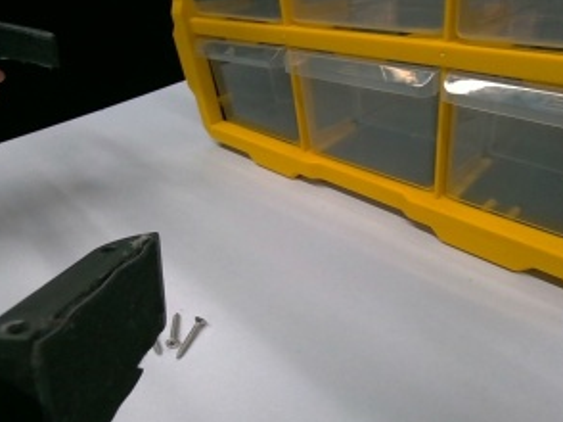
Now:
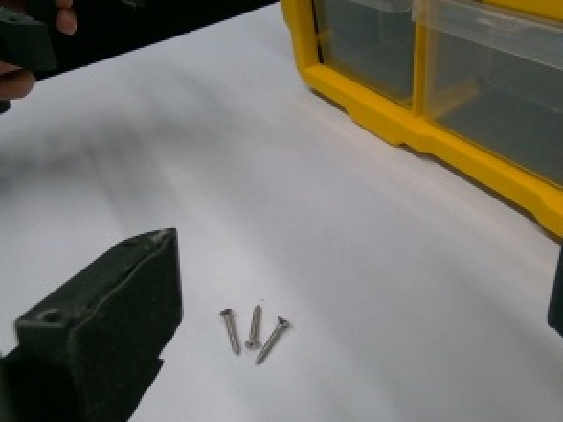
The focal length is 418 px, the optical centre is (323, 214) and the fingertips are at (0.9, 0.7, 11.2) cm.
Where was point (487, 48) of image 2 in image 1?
[346, 88]
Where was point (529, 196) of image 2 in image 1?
[395, 196]
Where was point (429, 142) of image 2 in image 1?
[318, 169]
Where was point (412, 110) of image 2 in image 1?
[301, 146]
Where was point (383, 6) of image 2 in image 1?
[263, 64]
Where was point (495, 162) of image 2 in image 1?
[368, 176]
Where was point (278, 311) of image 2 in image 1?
[195, 314]
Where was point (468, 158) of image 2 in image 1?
[347, 175]
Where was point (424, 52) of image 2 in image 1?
[301, 97]
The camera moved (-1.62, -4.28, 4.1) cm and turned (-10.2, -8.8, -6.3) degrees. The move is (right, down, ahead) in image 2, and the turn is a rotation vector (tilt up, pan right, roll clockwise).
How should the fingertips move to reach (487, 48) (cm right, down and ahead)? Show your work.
In image 1: (346, 88)
Lens distortion: small
Without the rotation = (346, 88) rotated by (10.2, 8.8, 6.3) degrees = (435, 4)
Parallax in x = 435 - 487 = -52 px
Pixels from centre = 435 - 323 = 112 px
Depth = (focal length · move right - pixels from centre · move ahead) / parallax = (418 · (-1.62) - 112 · 4.1) / (-52) = (-677.16 - 459.2) / (-52) = -1136.36 / (-52) = 21.9 cm
Right of the camera = (x - centre x) · depth / focal length = (487 - 323) · 21.9 / 418 = 8.6 cm
Down from the camera = (y - centre y) · depth / focal length = (48 - 214) · 21.9 / 418 = -8.7 cm
Offset = (right, down, depth) - fingertips = (8.6, -8.7, 21.9) - (0.9, 0.7, 11.2) = (7.7, -9.4, 10.7) cm
Between the fingers? no
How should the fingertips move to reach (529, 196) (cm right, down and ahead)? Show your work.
In image 1: (395, 196)
Lens distortion: small
Without the rotation = (395, 196) rotated by (10.2, 8.8, 6.3) degrees = (472, 130)
Parallax in y = 130 - 196 = -66 px
Pixels from centre = 130 - 214 = -84 px
Depth = (focal length · move down - pixels from centre · move ahead) / parallax = (418 · (-4.28) - (-84) · 4.1) / (-66) = (-1789.04 - (-344.4)) / (-66) = -1444.64 / (-66) = 21.9 cm
Right of the camera = (x - centre x) · depth / focal length = (529 - 323) · 21.9 / 418 = 10.8 cm
Down from the camera = (y - centre y) · depth / focal length = (196 - 214) · 21.9 / 418 = -0.9 cm
Offset = (right, down, depth) - fingertips = (10.8, -0.9, 21.9) - (0.9, 0.7, 11.2) = (9.9, -1.6, 10.7) cm
Between the fingers? no
